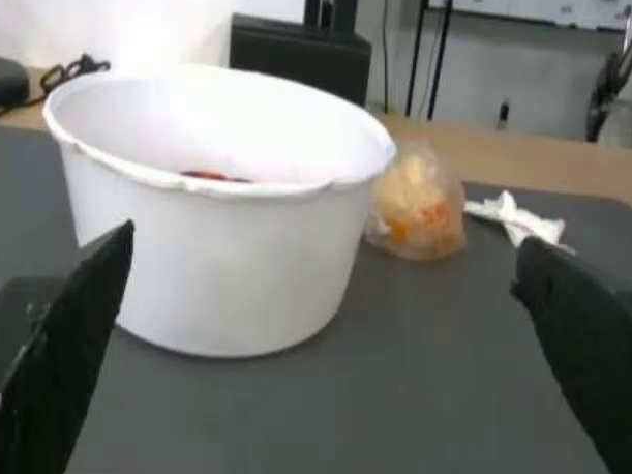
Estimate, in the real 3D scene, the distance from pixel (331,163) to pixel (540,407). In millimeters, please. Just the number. 194
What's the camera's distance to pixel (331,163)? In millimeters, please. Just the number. 396
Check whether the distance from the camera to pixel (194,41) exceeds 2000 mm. no
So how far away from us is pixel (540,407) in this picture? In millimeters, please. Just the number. 312
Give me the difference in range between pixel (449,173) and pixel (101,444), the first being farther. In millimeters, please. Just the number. 213
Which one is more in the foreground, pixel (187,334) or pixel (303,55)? pixel (187,334)
